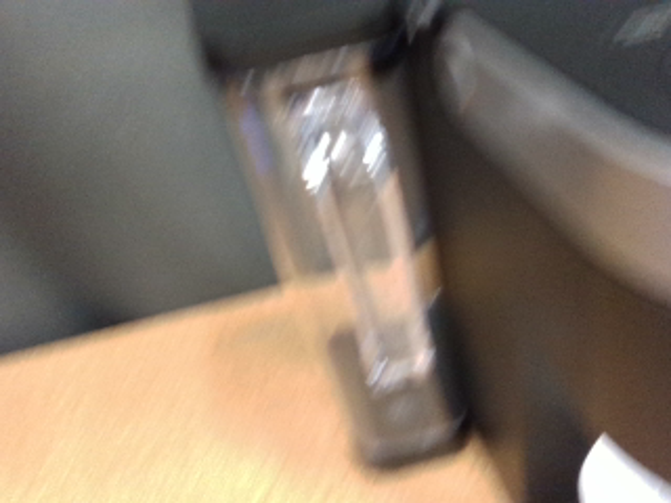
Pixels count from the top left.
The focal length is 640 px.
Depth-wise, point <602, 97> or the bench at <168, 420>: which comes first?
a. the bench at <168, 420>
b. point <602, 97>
b. point <602, 97>

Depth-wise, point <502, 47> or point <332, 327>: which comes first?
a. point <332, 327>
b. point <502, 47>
b. point <502, 47>

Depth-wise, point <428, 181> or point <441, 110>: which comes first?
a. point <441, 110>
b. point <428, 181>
a. point <441, 110>

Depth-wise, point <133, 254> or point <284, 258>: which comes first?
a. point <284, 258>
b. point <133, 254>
a. point <284, 258>

